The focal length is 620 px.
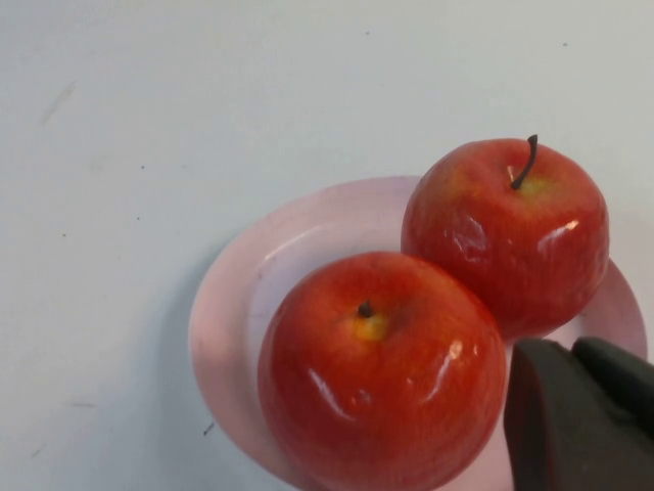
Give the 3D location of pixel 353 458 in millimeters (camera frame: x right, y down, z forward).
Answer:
(8, 57, 173)

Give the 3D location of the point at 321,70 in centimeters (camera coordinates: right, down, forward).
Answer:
(-0.1, -13.9, 46.8)

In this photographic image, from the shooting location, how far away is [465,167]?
0.233 metres

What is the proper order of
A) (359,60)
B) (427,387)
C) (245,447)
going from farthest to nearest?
(359,60)
(245,447)
(427,387)

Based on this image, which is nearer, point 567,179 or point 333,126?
point 567,179

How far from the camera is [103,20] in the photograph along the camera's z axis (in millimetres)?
581

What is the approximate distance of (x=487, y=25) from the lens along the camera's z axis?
0.498 meters

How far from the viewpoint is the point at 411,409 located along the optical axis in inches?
6.66

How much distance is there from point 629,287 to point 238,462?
0.562ft

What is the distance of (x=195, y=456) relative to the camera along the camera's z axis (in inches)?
9.44

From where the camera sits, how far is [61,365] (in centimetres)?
28.0

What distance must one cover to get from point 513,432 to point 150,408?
187mm

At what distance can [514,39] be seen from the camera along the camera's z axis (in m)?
0.474

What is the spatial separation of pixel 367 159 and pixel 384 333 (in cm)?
21.3

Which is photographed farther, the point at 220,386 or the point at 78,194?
the point at 78,194

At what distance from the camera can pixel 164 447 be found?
0.801 feet

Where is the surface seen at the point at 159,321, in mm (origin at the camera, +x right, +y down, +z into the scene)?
(-77, 32, 293)

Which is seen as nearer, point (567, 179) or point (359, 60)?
point (567, 179)

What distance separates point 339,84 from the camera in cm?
44.9

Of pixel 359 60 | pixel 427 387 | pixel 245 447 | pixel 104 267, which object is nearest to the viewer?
pixel 427 387

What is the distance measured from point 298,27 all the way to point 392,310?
405 millimetres

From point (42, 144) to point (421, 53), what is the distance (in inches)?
11.09

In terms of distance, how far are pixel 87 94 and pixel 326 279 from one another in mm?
355
